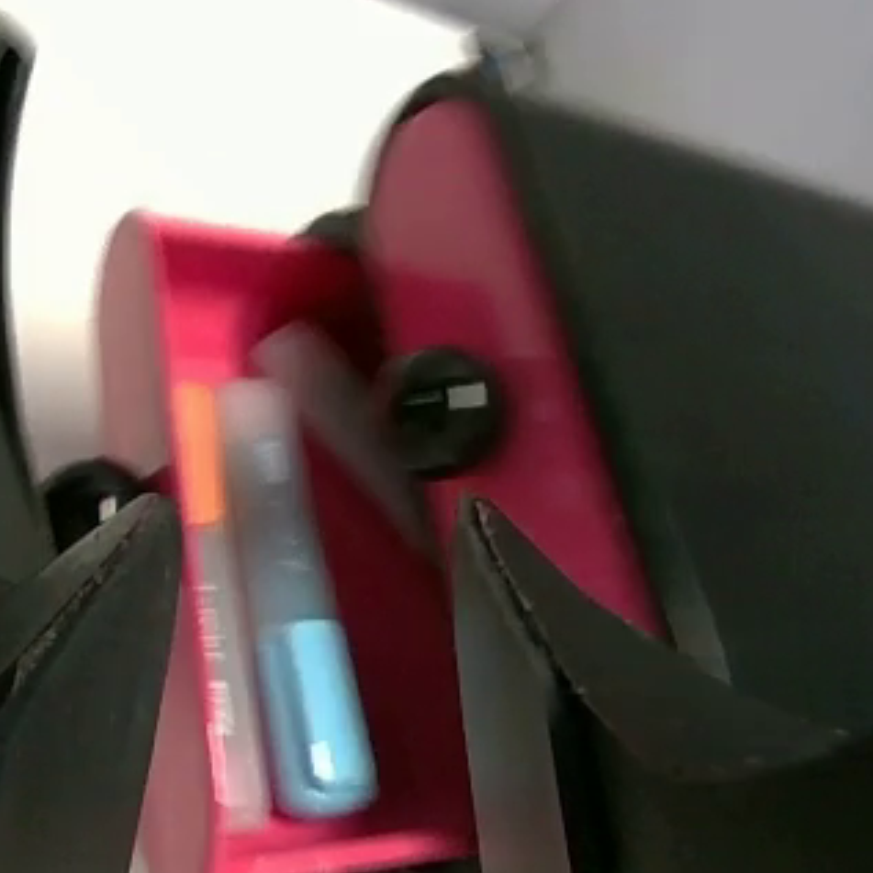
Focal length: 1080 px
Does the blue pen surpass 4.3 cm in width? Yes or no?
No

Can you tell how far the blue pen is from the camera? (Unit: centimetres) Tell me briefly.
Roughly 25.6 cm from the viewpoint.

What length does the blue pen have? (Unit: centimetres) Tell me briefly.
Looks like 11.9 cm.

